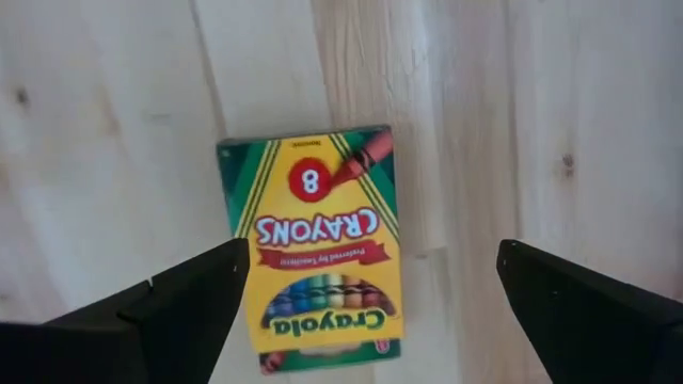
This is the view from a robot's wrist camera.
Input: From this vantage point, how far off is the yellow-and-green crayon box at (319, 251)?
Output: approximately 14.7 cm
Input: How far to the side of the end effector does the yellow-and-green crayon box at (319, 251) lie?
Output: 2.0 cm to the left
